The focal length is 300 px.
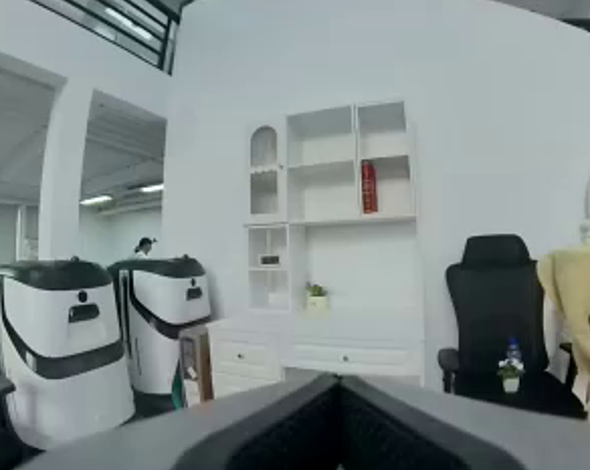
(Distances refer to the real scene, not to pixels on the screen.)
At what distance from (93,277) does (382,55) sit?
2.085 meters

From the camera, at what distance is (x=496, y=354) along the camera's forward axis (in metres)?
1.233

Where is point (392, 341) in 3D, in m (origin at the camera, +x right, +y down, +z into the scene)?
(0.366, 0.413, 1.087)

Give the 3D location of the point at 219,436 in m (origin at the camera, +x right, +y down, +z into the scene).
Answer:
(-0.020, 0.050, 0.068)

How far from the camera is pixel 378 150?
5.636 ft

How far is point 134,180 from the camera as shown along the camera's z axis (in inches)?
152.88

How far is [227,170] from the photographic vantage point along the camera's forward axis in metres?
2.219

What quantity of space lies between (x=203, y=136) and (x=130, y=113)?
2.561 feet

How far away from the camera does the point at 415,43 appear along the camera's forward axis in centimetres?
164.2

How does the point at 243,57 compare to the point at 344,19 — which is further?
the point at 243,57

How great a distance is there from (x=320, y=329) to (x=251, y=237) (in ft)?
2.421

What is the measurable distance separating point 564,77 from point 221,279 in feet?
8.576

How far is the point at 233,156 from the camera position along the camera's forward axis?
220.5cm

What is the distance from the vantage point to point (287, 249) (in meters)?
1.668

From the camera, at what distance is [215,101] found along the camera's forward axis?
2347 mm

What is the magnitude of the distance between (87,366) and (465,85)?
2462mm

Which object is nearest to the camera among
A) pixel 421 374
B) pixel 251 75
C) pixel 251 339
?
pixel 421 374

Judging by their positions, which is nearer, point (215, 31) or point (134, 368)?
point (134, 368)

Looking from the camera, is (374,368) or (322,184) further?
(322,184)

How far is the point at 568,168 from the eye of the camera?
123.3 cm

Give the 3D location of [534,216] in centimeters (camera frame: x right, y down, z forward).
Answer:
(124.8, -8.9, 130.9)

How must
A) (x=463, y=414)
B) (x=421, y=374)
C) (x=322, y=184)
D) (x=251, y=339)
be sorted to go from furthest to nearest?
(x=322, y=184), (x=251, y=339), (x=421, y=374), (x=463, y=414)

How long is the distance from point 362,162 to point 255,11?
1861 millimetres
